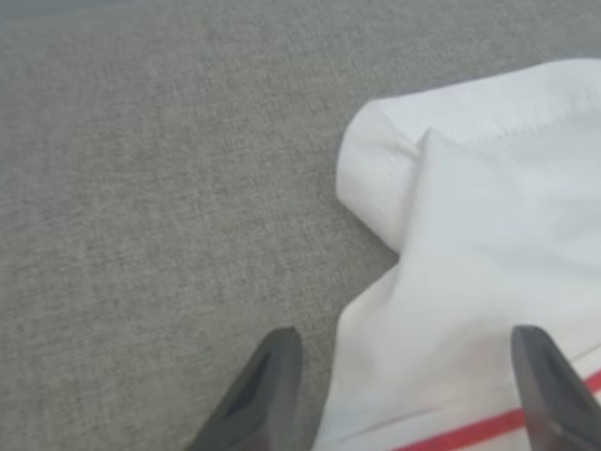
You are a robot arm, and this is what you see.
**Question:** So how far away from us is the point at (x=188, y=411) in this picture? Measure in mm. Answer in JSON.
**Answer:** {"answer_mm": 123}

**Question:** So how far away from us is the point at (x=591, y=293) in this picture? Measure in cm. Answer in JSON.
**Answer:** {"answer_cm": 11.0}

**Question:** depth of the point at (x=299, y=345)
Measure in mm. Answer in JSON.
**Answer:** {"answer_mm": 106}

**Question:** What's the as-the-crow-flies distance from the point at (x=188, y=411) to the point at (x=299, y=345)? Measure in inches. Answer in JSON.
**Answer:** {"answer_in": 1.3}

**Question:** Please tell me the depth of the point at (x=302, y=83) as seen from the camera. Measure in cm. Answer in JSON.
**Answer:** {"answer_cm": 18.1}

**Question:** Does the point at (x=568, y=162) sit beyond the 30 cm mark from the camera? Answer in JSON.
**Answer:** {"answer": false}

